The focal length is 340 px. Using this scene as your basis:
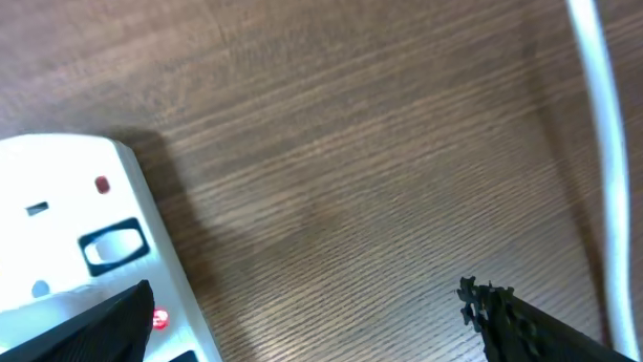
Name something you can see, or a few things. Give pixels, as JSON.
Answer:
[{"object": "small red light", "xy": [158, 318]}]

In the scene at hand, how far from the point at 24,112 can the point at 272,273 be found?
0.423 ft

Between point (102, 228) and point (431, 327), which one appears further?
point (431, 327)

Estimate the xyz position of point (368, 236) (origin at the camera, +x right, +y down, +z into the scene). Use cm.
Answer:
(2.1, 2.5, 15.4)

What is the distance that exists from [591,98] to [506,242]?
87 mm

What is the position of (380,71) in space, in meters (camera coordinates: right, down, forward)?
(0.028, -0.052, 0.162)

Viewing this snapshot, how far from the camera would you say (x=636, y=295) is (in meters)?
0.163

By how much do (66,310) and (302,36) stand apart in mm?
139

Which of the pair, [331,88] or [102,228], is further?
[331,88]

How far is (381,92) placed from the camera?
0.530 feet

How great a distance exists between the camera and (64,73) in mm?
149

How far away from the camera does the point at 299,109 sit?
0.157 meters

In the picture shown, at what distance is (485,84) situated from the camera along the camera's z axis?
0.167 metres

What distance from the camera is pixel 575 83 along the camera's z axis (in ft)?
0.561

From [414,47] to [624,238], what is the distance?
0.429ft

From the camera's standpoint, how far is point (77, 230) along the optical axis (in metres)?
0.121

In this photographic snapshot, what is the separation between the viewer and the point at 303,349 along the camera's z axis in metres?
0.147
